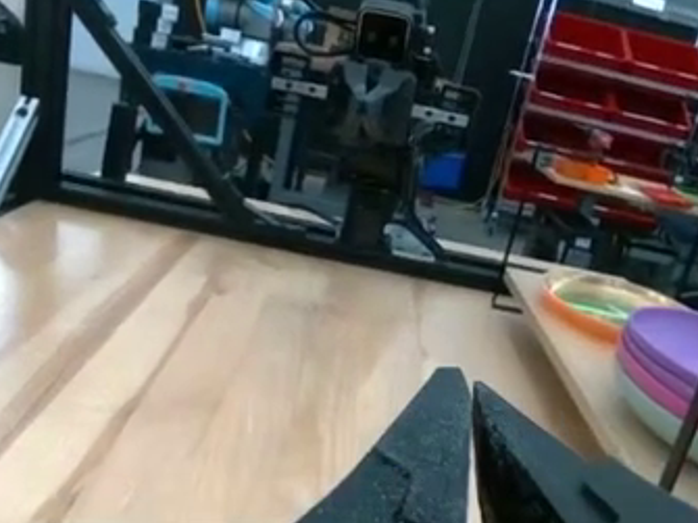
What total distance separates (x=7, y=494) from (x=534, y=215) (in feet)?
10.208

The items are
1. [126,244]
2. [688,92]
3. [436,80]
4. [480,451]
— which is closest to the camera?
[480,451]

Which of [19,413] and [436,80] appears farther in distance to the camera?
[436,80]

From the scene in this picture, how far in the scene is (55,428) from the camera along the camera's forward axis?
0.382m

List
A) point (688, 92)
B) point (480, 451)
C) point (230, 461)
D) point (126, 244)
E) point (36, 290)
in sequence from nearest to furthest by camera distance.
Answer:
point (480, 451), point (230, 461), point (36, 290), point (126, 244), point (688, 92)

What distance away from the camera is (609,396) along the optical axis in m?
0.451

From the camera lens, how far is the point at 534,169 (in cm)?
321.2

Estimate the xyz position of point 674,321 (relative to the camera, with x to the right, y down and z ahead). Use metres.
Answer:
(0.237, 0.044, 0.475)

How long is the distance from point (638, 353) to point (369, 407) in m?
0.182

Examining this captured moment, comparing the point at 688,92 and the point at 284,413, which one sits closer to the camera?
the point at 284,413

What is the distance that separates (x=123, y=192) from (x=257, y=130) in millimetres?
2081

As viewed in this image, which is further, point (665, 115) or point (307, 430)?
point (665, 115)

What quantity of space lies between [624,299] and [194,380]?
422 mm

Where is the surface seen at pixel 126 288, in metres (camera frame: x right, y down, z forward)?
(-0.185, 0.023, 0.574)

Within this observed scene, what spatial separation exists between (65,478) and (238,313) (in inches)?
9.52

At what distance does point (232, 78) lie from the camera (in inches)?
103.75

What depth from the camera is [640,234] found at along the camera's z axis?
3.077 metres

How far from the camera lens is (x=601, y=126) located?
3.544 m

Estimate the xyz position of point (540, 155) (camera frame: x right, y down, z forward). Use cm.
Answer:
(90.2, -49.8, 312.5)

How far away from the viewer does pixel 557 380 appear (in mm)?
569

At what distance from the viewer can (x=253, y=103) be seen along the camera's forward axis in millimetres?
2706

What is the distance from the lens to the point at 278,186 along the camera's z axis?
118.51 inches

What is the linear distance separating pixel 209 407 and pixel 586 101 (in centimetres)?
371.0
